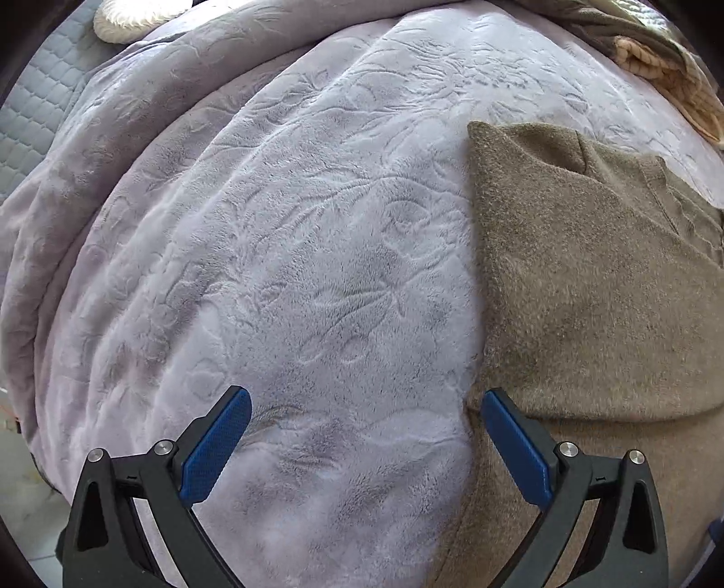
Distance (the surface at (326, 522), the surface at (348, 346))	9.3 centimeters
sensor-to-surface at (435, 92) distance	15.1 centimeters
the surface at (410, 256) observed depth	13.2 centimeters
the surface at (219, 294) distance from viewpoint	14.2 centimeters
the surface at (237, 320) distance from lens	13.8 centimeters
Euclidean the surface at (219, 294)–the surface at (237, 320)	2.0 centimeters
